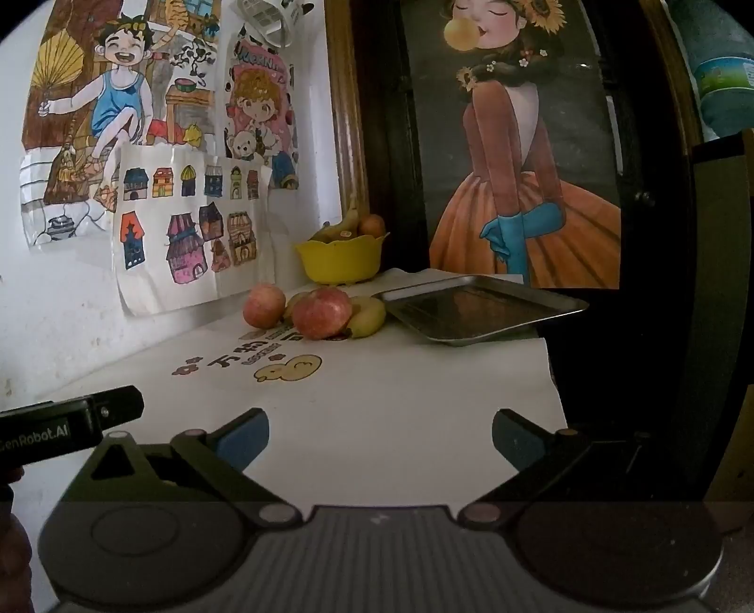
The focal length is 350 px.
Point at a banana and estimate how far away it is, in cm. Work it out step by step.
Pixel: (366, 316)
Edges: (351, 315), (384, 321)
Size in the image = √((384 − 351)² + (321 − 315)²) = 34 px
Actual size ≈ 4.1 cm
Distance = focal length × actual size / size in the image = 350 × 4.1 / 34 = 42.2 cm
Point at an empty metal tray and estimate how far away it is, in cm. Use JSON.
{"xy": [481, 309], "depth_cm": 45.2}
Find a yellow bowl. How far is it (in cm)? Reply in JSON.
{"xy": [340, 261], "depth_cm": 71.1}
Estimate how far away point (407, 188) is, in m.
1.01
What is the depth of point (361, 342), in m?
0.39
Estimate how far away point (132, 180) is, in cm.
37.5
